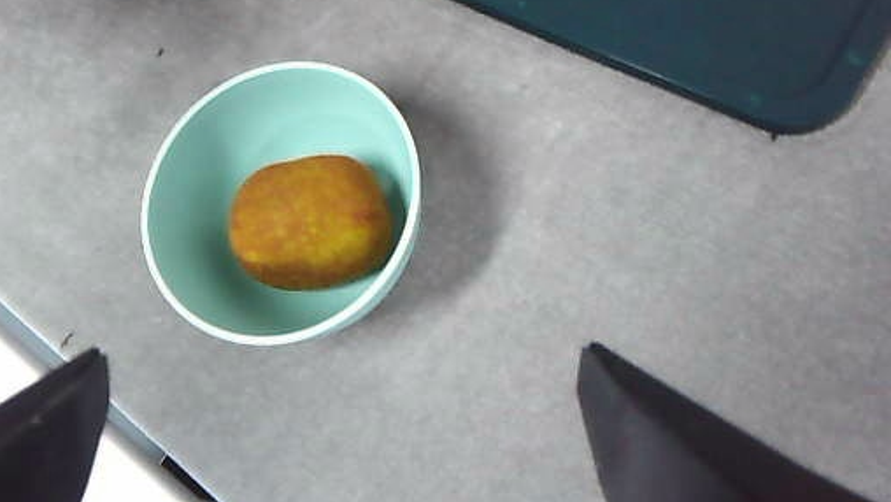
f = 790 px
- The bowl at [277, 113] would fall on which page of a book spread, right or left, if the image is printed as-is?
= left
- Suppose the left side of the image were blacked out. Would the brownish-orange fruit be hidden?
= yes
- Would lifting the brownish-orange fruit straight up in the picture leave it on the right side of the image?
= no
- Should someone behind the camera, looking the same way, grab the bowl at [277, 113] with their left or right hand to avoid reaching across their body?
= left
